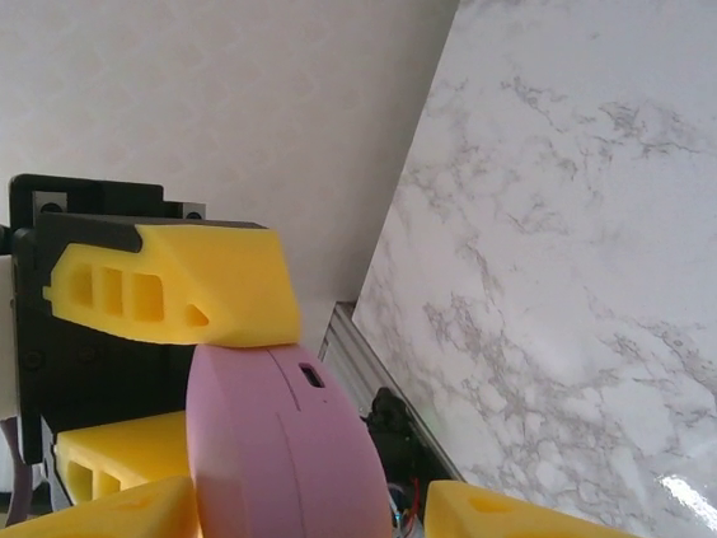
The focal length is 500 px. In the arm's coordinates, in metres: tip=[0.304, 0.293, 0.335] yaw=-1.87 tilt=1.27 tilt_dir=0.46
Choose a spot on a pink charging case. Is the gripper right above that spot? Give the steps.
Pink charging case: at (282, 457)
Where the gripper would land: (312, 499)
Error right in the image: about 0.015 m (measured in the arm's xy plane; from this camera angle, the point appears left of the landing spot)
Error up in the image: about 0.007 m
Image right, in the arm's axes = (cos(yaw), sin(yaw)) = (cos(-1.87), sin(-1.87)) = (-0.295, -0.956)
Image up, in the arm's axes = (-sin(yaw), cos(yaw)) = (0.956, -0.295)
Move = error right * image right + error up * image up = 0.015 * (-0.295, -0.956) + 0.007 * (0.956, -0.295) = (0.002, -0.016) m
Target = tip + move = (0.304, 0.293) + (0.002, -0.016) = (0.306, 0.277) m
Length of the move = sqrt(0.002^2 + (-0.016)^2) = 0.016 m
Lined up (within 0.02 m)? 0.016 < 0.02, so yes
